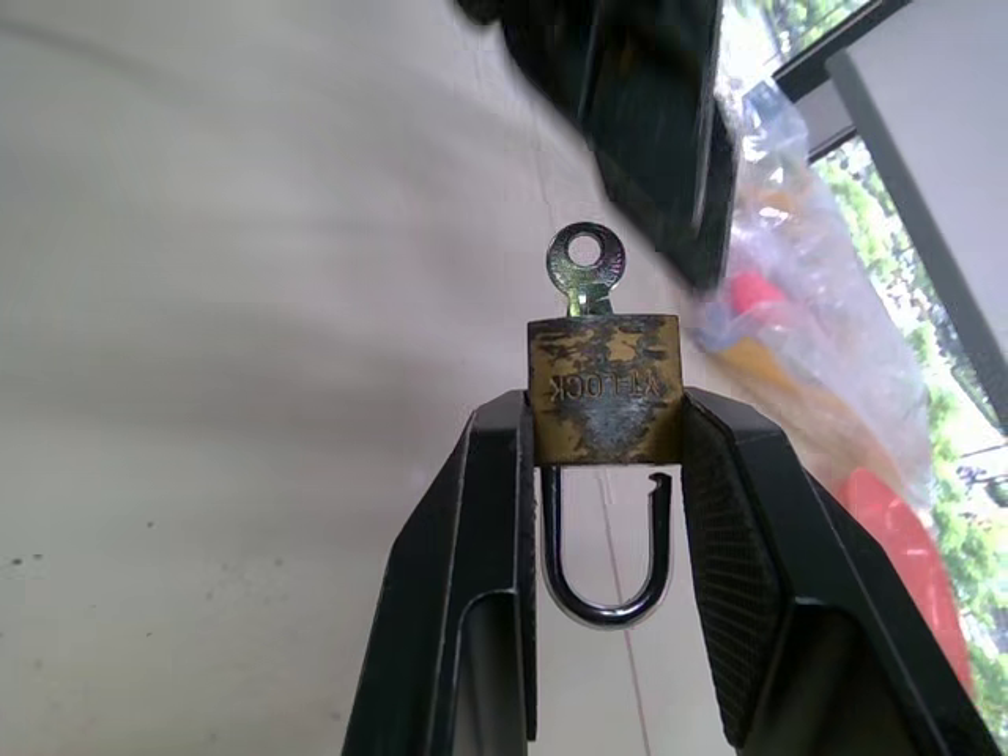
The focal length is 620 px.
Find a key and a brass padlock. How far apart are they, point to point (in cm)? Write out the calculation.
Key: pixel (583, 273), depth ~ 10.8 cm
Brass padlock: pixel (607, 386), depth ~ 9.7 cm
Offset across the image ~ 2.0 cm
Depth offset = 10.8 - 9.7 = 1.1 cm
Straight-line distance = sqrt(offset across the image**2 + depth offset**2) = sqrt(2.0**2 + 1.1**2) = 2.3 cm
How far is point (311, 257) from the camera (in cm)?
21.9
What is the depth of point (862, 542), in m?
0.063
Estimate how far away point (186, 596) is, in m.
0.149
